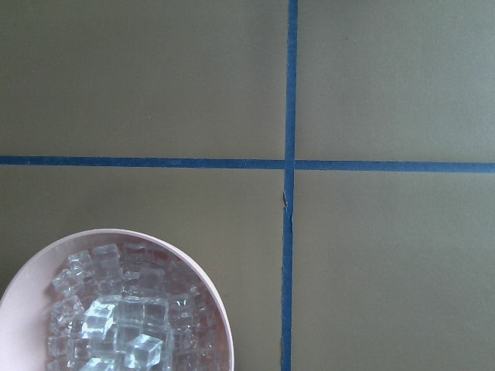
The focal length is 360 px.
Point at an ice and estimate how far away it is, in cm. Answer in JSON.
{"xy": [143, 351], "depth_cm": 32.3}
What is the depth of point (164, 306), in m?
0.32
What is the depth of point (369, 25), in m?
0.38
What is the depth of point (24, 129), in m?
0.40
